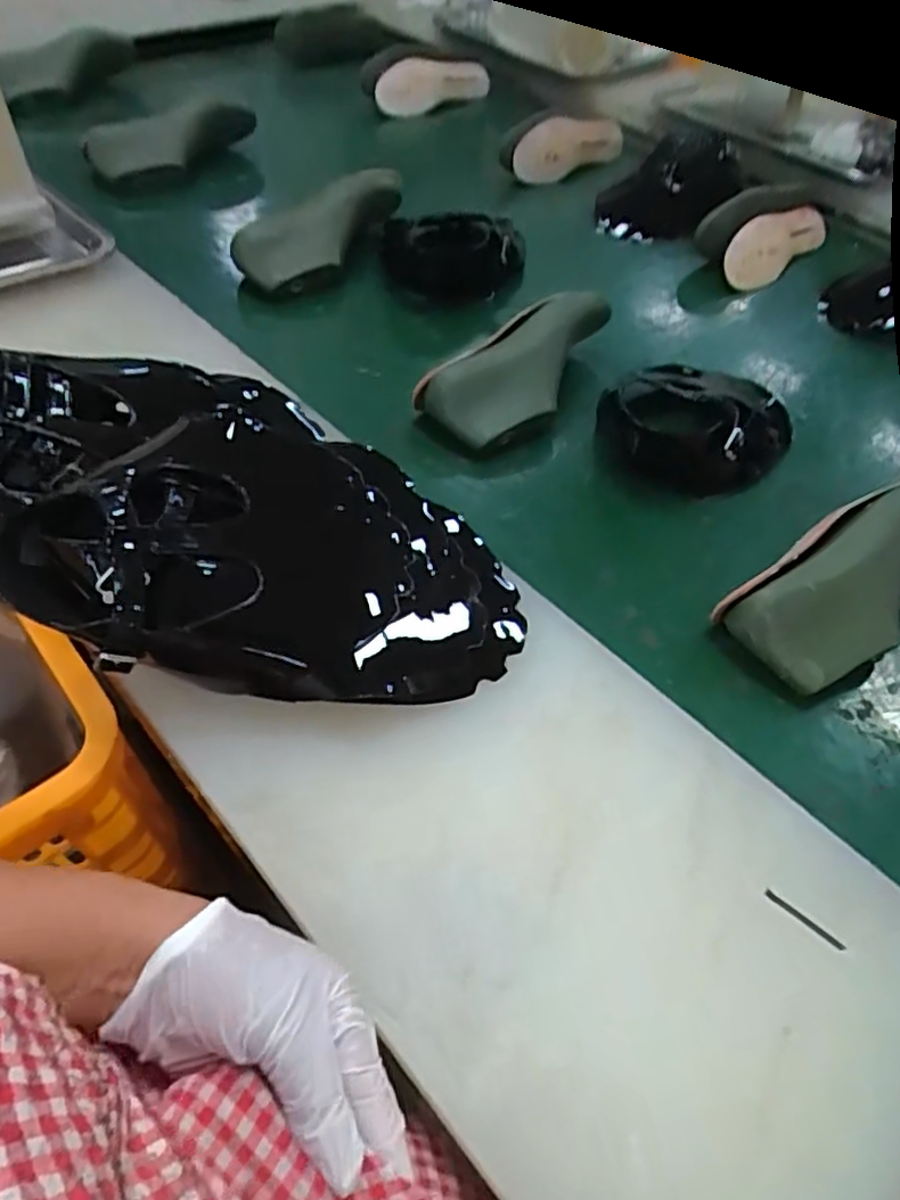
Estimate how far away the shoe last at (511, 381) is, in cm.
69.7
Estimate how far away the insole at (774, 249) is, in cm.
93.0
